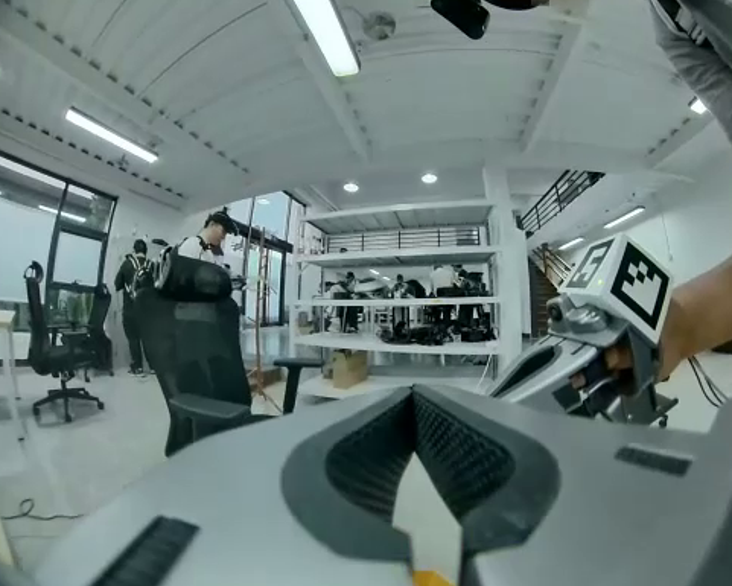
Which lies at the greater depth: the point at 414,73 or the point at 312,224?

The point at 312,224

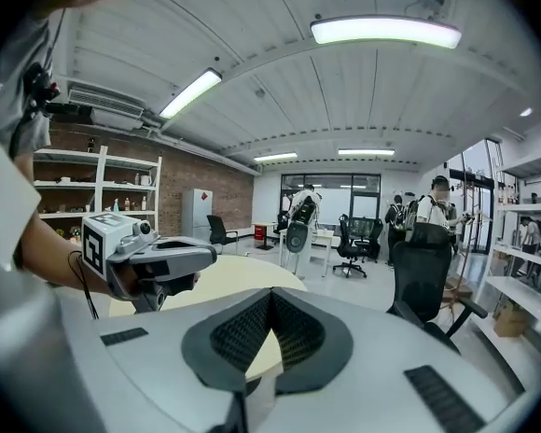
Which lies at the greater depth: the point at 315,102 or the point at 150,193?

The point at 150,193

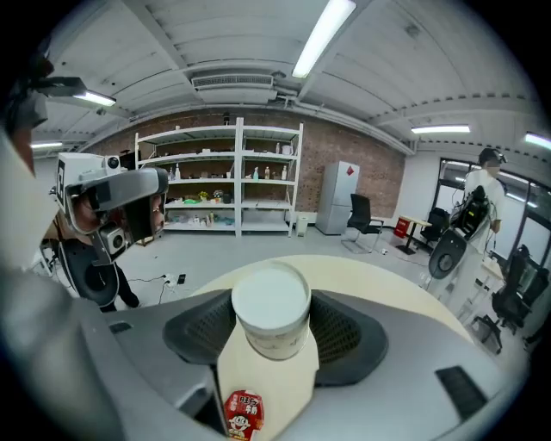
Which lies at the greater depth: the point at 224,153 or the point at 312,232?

The point at 312,232

